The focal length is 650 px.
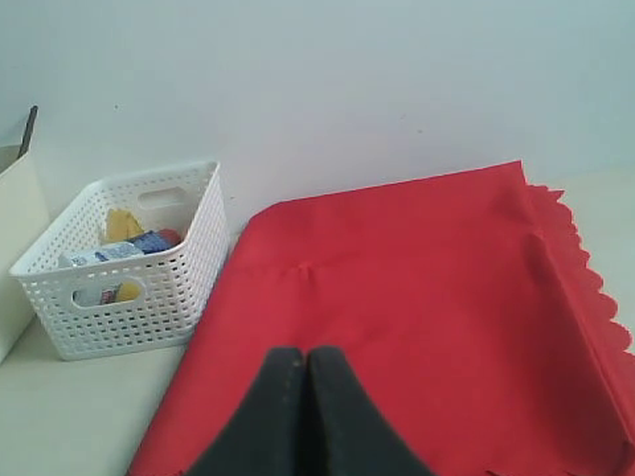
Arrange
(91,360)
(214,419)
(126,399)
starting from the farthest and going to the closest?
(91,360)
(126,399)
(214,419)

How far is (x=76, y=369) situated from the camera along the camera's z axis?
0.532m

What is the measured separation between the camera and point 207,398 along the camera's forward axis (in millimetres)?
447

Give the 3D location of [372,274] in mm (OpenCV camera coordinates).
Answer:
(47, 31, 556)

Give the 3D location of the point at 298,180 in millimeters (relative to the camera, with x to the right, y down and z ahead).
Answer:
(-20, -61, 692)

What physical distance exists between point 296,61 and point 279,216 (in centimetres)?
15.8

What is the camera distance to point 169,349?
53.5cm

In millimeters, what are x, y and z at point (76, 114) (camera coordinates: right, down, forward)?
(-246, -126, 658)

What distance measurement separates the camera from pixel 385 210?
0.634 m

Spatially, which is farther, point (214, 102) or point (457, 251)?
point (214, 102)

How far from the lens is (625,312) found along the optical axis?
472mm

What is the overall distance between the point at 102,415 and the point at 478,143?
1.440ft

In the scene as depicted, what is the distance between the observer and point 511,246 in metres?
0.539

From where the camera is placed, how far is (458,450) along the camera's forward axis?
37.9cm

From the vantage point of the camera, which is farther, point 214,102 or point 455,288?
point 214,102

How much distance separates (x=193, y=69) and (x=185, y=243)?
0.705 feet

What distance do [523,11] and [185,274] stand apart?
1.290 ft

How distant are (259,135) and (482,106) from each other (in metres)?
0.226

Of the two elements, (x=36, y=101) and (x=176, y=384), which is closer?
(x=176, y=384)

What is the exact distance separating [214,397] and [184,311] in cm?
9.8

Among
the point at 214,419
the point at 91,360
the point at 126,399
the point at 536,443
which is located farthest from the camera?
the point at 91,360

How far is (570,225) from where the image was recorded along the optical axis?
23.16 inches

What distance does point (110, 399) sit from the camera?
0.489 meters
